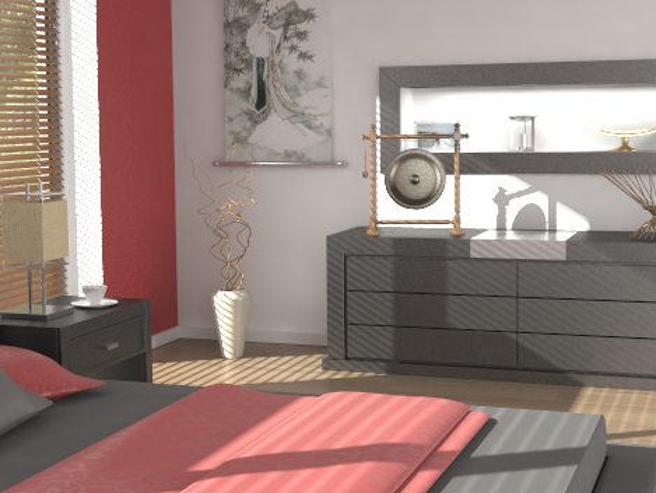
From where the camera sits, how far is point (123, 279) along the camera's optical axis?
586 centimetres

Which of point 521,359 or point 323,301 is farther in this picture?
point 323,301

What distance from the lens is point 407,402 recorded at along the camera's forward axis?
11.2 feet

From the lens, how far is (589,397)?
506 cm

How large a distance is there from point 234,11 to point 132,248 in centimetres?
129

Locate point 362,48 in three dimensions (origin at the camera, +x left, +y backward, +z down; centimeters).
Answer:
(-17, -599, -96)

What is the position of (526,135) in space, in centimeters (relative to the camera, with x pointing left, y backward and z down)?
(-94, -592, -53)

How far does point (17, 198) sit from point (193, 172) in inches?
37.9

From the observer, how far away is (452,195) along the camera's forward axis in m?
5.93

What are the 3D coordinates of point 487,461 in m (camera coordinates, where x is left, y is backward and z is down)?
(-0.38, -3.01, 0.51)

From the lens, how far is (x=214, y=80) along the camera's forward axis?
6246 mm

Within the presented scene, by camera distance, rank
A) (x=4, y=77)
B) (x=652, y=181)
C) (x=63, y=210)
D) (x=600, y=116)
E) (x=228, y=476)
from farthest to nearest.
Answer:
1. (x=600, y=116)
2. (x=652, y=181)
3. (x=4, y=77)
4. (x=63, y=210)
5. (x=228, y=476)

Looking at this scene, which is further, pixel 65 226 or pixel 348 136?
pixel 348 136

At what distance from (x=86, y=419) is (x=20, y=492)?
0.79 m

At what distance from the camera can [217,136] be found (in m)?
6.27

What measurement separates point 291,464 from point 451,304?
8.81ft

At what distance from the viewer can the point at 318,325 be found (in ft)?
20.4

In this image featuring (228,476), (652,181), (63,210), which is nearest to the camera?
(228,476)

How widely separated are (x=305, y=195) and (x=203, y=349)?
3.00 feet

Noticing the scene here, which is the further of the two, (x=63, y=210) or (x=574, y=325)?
(x=574, y=325)

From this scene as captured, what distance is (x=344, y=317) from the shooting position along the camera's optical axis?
220 inches

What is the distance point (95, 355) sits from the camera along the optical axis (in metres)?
4.52

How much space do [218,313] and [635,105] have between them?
2.18m
